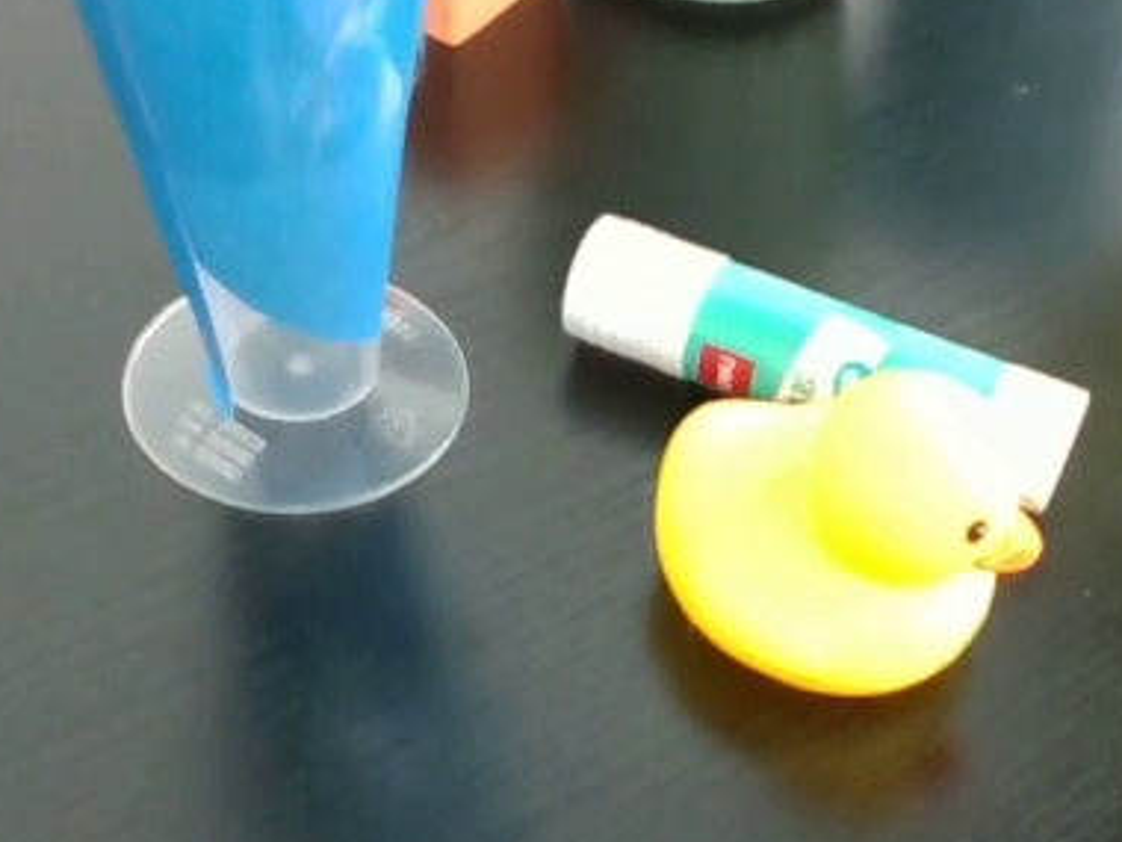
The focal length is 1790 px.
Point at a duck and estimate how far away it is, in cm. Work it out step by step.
Position in the image: (840, 533)
Opposite edges: (662, 571), (1023, 509)
Span in pixels = sqrt((1023 - 662)**2 + (571 - 509)**2) = 366 px
True span ~ 5.3 cm
Depth = focal length * true span / span in pixels = 1790 * 5.3 / 366 = 25.9 cm
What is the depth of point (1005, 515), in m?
0.242
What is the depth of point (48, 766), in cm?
23.5
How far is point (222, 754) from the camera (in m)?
0.240
